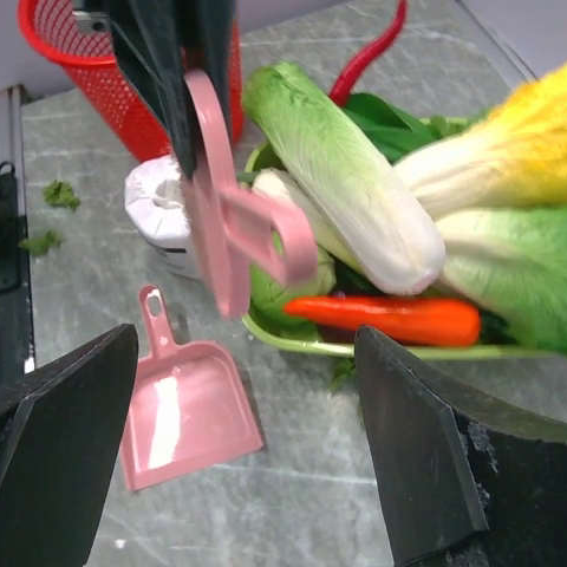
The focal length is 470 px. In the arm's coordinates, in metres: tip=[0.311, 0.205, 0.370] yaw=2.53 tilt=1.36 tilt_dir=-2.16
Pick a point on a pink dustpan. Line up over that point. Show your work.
Pink dustpan: pixel (189, 422)
Where the gripper would land: (297, 464)
Gap right in the image ≈ -0.114 m
Gap up in the image ≈ 0.043 m
Image right, in the arm's axes = (cos(yaw), sin(yaw)) = (cos(2.53), sin(2.53)) = (-0.819, 0.574)
Image up, in the arm's axes = (-sin(yaw), cos(yaw)) = (-0.574, -0.819)
Move = gap right × image right + gap up × image up = -0.114 × (-0.819, 0.574) + 0.043 × (-0.574, -0.819) = (0.069, -0.101) m
Target = tip + move = (0.311, 0.205) + (0.069, -0.101) = (0.380, 0.104) m
Distance to move = √(0.069² + (-0.101)²) = 0.122 m
Lined up to begin with (within 0.02 m)? 0.122 ≥ 0.02, so no
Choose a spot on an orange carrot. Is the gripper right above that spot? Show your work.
Orange carrot: pixel (429, 321)
Where the gripper would land: (297, 464)
Gap right in the image ≈ 0.123 m
Gap up in the image ≈ 0.106 m
Image right, in the arm's axes = (cos(yaw), sin(yaw)) = (cos(2.53), sin(2.53)) = (-0.819, 0.574)
Image up, in the arm's axes = (-sin(yaw), cos(yaw)) = (-0.574, -0.819)
Move = gap right × image right + gap up × image up = 0.123 × (-0.819, 0.574) + 0.106 × (-0.574, -0.819) = (-0.162, -0.016) m
Target = tip + move = (0.311, 0.205) + (-0.162, -0.016) = (0.149, 0.189) m
Distance to move = √((-0.162)² + (-0.016)²) = 0.163 m
Lined up (within 0.02 m)? 0.163 ≥ 0.02, so no
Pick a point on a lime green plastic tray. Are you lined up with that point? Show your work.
Lime green plastic tray: pixel (264, 158)
Where the gripper would land: (297, 464)
Gap right in the image ≈ -0.026 m
Gap up in the image ≈ 0.328 m
Image right, in the arm's axes = (cos(yaw), sin(yaw)) = (cos(2.53), sin(2.53)) = (-0.819, 0.574)
Image up, in the arm's axes = (-sin(yaw), cos(yaw)) = (-0.574, -0.819)
Move = gap right × image right + gap up × image up = -0.026 × (-0.819, 0.574) + 0.328 × (-0.574, -0.819) = (-0.167, -0.284) m
Target = tip + move = (0.311, 0.205) + (-0.167, -0.284) = (0.144, -0.079) m
Distance to move = √((-0.167)² + (-0.284)²) = 0.329 m
Lined up (within 0.02 m)? 0.329 ≥ 0.02, so no
